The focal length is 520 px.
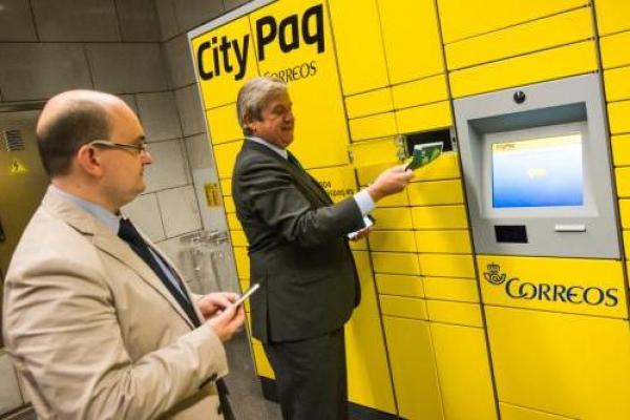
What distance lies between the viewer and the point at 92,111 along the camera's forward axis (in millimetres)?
1088

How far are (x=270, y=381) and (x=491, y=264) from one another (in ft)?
5.44

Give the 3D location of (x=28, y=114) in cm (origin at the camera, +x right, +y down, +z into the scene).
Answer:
(-213, -71, 386)

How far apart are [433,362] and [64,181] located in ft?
5.76

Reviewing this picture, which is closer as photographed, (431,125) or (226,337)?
(226,337)

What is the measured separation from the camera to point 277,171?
72.9 inches

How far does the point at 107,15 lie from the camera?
4.23 metres

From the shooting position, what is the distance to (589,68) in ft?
5.30

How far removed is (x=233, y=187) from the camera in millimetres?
2012

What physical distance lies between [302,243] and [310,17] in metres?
1.09

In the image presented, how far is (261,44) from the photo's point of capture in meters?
2.54

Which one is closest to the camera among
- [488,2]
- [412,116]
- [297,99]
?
[488,2]

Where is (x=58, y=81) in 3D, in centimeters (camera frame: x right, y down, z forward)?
(-195, -98, 395)

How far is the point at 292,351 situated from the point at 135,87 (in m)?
3.24

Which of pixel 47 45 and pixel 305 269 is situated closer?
pixel 305 269

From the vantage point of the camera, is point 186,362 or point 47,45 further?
point 47,45

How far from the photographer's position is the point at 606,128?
163 centimetres

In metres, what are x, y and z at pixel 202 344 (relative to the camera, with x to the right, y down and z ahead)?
(-0.24, 0.29, 1.11)

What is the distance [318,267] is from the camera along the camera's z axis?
76.0 inches

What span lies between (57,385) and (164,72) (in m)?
4.08

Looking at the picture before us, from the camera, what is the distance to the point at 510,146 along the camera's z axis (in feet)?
6.16

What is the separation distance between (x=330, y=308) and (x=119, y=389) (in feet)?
3.48

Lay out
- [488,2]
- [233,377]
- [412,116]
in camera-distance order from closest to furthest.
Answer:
1. [488,2]
2. [412,116]
3. [233,377]
